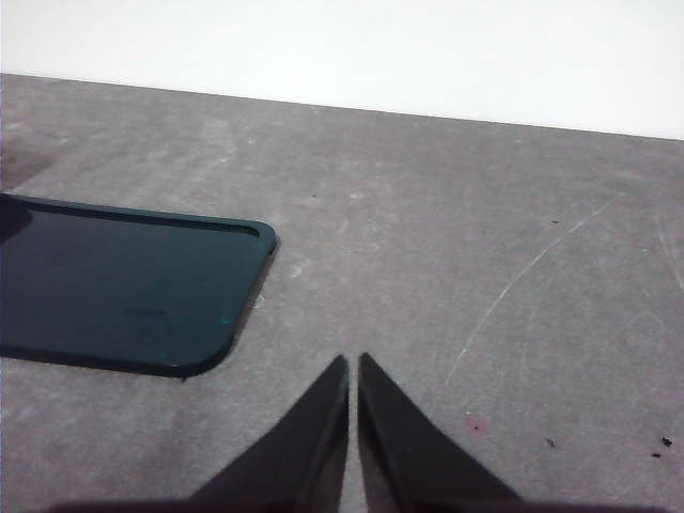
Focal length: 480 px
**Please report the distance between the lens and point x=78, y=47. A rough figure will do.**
Around 69 cm.

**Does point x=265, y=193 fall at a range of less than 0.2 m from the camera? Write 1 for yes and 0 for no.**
0

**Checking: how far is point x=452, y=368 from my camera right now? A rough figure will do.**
Around 28 cm.

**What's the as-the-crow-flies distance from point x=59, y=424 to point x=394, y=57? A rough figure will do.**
Around 58 cm.

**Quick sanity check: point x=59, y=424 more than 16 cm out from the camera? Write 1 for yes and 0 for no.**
1

